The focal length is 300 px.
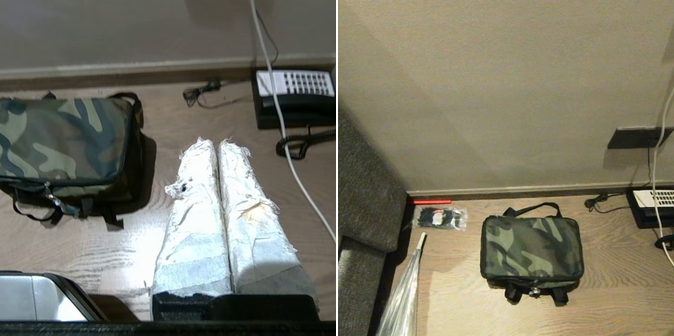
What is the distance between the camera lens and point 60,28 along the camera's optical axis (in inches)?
28.20

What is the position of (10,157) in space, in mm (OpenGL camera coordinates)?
(-314, 22, -623)

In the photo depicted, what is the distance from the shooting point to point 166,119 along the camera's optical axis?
827mm

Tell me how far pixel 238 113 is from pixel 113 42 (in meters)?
0.37

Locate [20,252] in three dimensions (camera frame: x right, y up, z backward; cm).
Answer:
(-34.5, -19.9, -72.6)

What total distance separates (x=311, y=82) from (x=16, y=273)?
0.78m

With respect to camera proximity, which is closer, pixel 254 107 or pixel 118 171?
pixel 118 171

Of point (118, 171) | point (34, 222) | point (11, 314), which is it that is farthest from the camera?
point (34, 222)

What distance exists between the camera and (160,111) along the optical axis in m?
0.84

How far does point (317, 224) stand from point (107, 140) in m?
0.51

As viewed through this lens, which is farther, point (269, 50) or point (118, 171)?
point (269, 50)

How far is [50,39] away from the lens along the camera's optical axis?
2.449 ft

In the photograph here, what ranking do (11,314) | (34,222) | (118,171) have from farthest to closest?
(34,222) → (118,171) → (11,314)

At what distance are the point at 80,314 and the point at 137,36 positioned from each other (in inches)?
23.86

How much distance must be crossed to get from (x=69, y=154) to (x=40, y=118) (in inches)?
4.29

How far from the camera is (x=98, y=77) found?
858mm

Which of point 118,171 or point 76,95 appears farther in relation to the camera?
point 76,95

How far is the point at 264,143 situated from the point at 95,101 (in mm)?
428

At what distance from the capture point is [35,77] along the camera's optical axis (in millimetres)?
863

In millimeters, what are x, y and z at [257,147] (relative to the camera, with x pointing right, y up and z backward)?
(231, 52, -766)

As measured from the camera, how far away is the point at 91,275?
0.69 m

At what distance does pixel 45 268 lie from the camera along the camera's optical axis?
70.4 centimetres

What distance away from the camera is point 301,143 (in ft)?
2.44
